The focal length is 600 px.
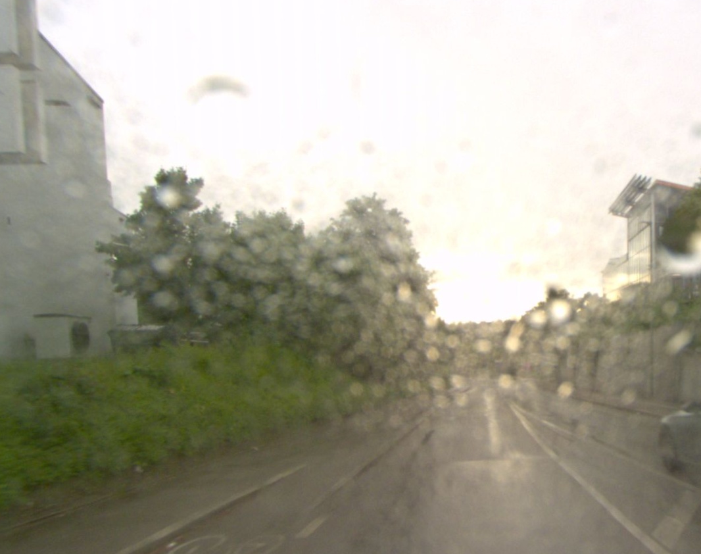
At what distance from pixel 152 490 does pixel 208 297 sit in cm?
1500

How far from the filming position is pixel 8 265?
21.0m

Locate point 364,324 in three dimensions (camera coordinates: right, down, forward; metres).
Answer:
(1.01, 2.64, 32.92)

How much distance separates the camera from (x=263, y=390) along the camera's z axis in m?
16.0

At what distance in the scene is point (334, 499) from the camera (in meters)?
7.94

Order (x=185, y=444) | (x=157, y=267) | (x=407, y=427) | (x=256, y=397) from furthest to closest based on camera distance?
(x=157, y=267), (x=407, y=427), (x=256, y=397), (x=185, y=444)

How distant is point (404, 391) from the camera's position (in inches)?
1495

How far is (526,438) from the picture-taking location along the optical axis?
1389 cm

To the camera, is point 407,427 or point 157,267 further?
point 157,267

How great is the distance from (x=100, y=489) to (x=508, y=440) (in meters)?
8.81

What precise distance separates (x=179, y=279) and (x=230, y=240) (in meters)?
2.20

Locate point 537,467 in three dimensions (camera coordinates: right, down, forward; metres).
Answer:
(3.25, 3.26, 9.60)

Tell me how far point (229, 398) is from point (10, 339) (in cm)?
1023

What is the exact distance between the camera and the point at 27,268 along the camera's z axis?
22152 millimetres

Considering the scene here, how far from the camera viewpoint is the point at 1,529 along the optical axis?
21.9 ft

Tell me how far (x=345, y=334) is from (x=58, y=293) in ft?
41.5

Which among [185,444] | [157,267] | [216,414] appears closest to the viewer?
[185,444]

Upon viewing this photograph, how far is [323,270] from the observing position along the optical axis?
2806 cm

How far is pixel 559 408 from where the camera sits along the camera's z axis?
22943 millimetres

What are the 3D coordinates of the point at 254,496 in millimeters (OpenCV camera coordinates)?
(-1254, 2991, 8179)

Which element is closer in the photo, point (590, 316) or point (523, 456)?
point (523, 456)

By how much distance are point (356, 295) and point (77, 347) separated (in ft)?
48.7
